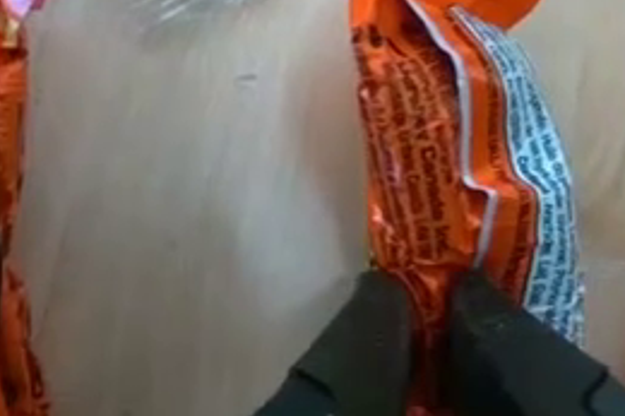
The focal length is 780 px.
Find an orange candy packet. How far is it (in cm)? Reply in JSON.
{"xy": [469, 157], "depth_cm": 10.3}
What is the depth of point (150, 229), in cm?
10.6
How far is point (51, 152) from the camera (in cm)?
10.4
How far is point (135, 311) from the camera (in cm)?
10.4
